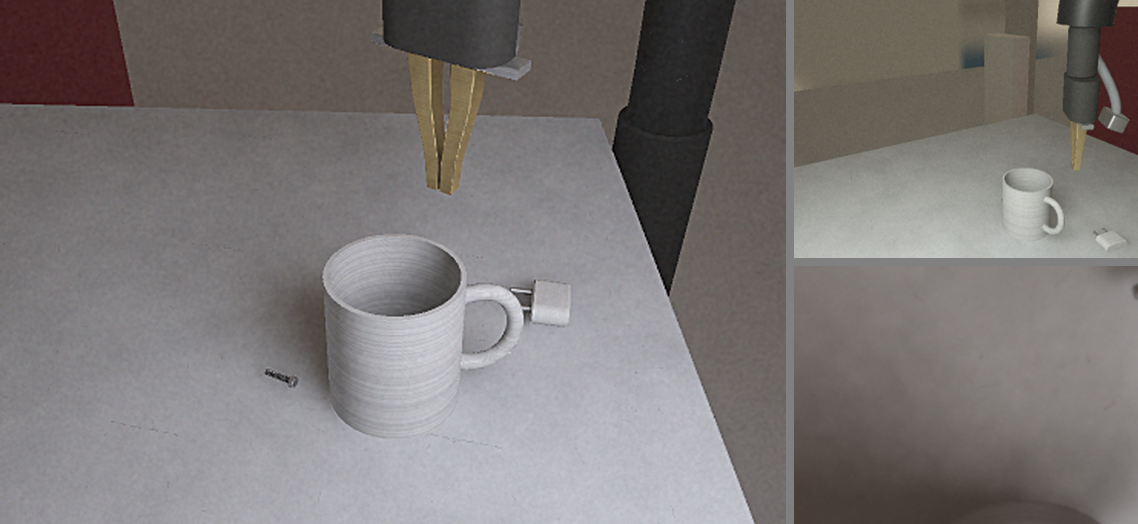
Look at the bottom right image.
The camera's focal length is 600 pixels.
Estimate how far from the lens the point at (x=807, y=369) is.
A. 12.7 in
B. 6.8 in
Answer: B
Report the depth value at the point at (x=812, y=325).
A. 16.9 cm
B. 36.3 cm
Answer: A
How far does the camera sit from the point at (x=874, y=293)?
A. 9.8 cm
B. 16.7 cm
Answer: B
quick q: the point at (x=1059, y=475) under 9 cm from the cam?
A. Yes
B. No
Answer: B
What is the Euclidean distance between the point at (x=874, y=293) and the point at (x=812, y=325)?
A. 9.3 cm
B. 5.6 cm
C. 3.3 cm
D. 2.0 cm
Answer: D
